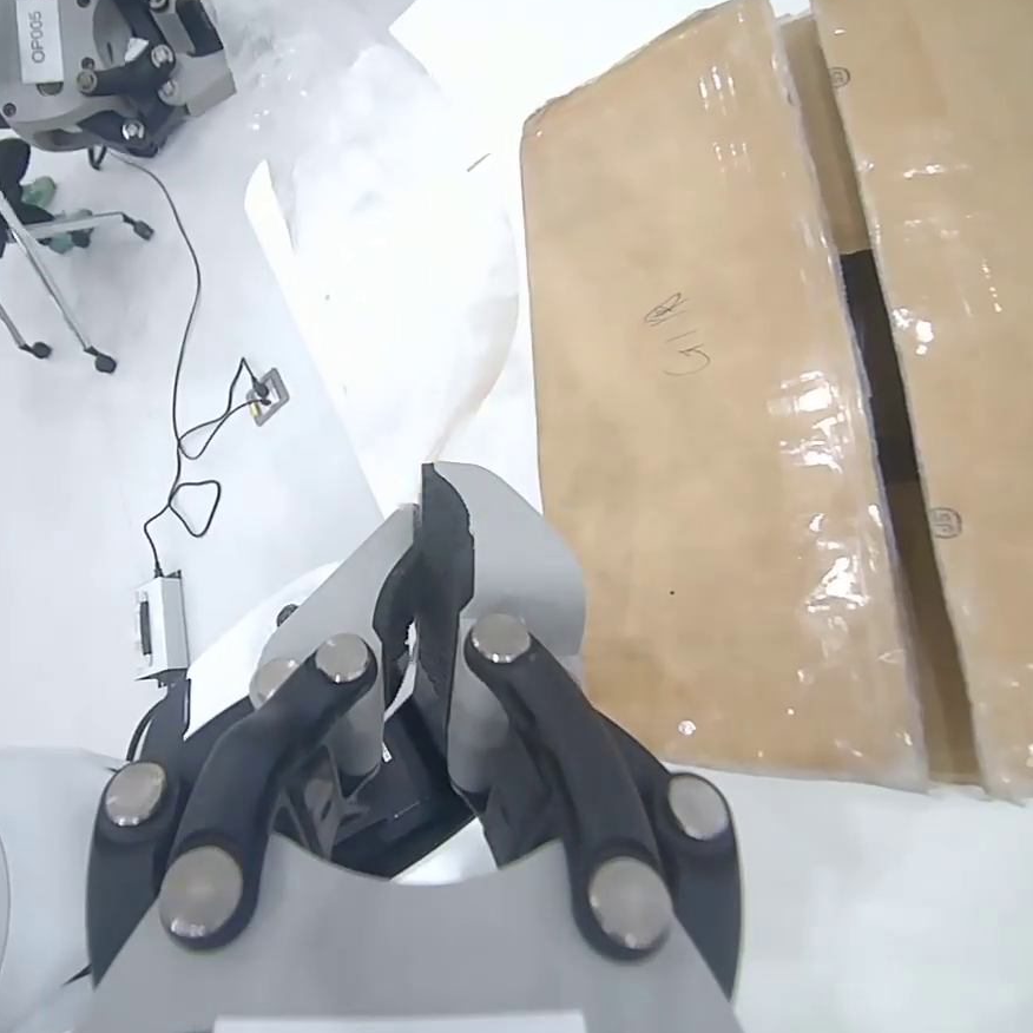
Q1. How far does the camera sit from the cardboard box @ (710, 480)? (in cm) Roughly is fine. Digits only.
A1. 21

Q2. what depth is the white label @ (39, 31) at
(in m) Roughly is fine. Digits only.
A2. 0.22

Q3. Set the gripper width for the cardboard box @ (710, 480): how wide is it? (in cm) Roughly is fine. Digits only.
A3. 12

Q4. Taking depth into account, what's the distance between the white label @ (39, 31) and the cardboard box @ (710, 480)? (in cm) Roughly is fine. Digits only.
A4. 33

